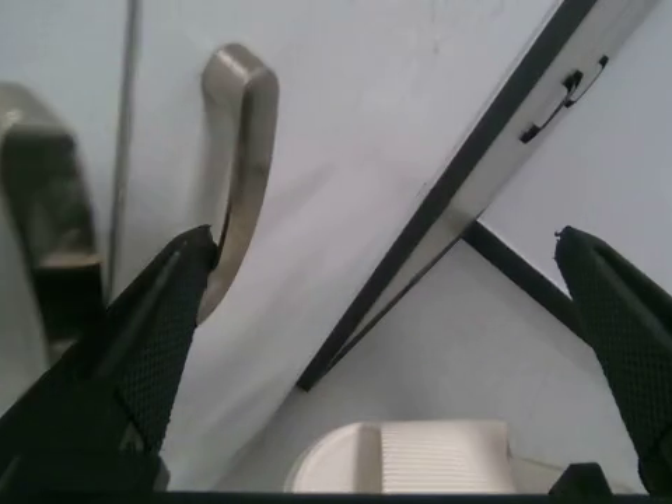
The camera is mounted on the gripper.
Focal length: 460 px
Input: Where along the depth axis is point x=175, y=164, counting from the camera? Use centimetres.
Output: Maybe 14.9 centimetres.
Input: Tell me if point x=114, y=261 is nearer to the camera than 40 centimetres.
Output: yes
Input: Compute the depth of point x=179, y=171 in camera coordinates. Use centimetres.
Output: Somewhere near 15.2 centimetres.
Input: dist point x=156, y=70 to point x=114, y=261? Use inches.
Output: Straight line: 2.5 inches.
